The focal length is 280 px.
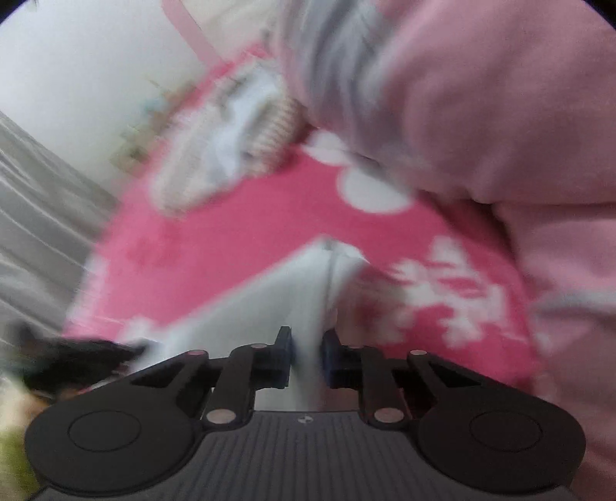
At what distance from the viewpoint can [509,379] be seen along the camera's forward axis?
5.01 inches

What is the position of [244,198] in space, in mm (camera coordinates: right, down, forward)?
(-79, -92, 380)

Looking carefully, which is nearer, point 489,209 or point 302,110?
point 489,209

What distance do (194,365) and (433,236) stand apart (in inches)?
7.10

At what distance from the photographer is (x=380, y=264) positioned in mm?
214

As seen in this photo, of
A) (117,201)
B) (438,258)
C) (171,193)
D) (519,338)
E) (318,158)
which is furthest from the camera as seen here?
(117,201)

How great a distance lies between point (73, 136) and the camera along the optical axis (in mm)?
1210

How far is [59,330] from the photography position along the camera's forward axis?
3.599 feet

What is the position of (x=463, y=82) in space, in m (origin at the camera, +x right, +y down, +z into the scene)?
(0.059, -0.068, 0.079)

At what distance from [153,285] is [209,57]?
1.198 m

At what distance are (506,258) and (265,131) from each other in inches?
12.66

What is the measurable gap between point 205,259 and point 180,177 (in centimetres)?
23.1

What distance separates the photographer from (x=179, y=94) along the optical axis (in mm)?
1226

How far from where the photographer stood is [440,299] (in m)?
0.174

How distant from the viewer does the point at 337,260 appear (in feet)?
0.491

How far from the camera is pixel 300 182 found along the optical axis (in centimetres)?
33.1

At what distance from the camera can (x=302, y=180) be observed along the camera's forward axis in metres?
0.332

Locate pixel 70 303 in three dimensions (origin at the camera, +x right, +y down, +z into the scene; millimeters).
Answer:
(-1250, 198, 1189)

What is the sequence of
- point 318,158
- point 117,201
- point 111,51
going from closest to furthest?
1. point 318,158
2. point 111,51
3. point 117,201

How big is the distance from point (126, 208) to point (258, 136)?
23.16 inches

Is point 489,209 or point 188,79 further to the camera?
point 188,79

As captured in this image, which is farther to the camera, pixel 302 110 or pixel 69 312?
pixel 69 312

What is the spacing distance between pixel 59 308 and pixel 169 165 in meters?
1.226
